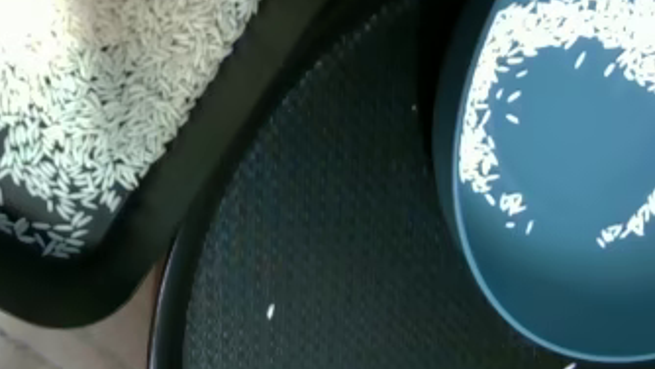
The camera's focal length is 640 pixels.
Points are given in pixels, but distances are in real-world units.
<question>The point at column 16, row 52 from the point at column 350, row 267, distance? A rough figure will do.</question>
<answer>15 cm</answer>
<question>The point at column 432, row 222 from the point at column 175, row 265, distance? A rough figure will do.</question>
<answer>11 cm</answer>
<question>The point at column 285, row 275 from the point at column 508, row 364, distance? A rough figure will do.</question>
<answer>12 cm</answer>
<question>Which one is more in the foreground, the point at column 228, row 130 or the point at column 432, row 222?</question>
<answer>the point at column 228, row 130</answer>
